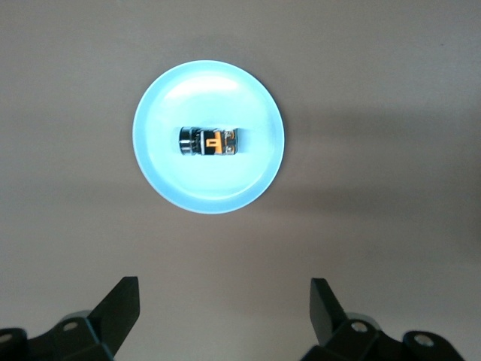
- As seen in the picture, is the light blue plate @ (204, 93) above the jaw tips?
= yes
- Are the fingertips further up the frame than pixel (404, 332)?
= yes
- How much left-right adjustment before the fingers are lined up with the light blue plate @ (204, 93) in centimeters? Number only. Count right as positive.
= -4
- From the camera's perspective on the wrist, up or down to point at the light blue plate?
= up
